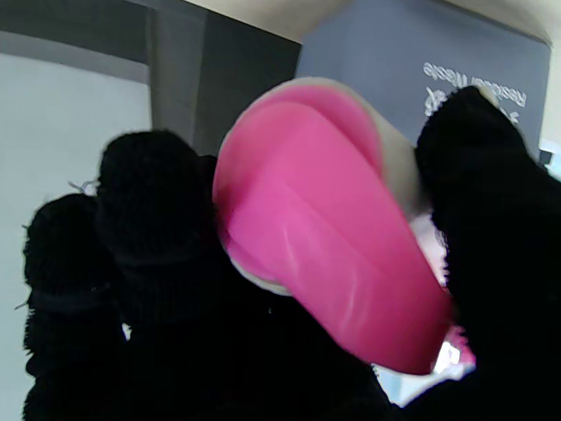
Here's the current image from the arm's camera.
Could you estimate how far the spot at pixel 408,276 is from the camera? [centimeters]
6.9 cm.
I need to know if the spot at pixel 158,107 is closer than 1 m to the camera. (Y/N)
Y.
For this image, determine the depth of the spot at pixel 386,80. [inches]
10.6 in.
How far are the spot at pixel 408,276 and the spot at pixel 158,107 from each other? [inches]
16.2 in.
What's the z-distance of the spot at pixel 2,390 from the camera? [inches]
15.1 in.
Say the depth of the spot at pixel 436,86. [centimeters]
28.2 cm.
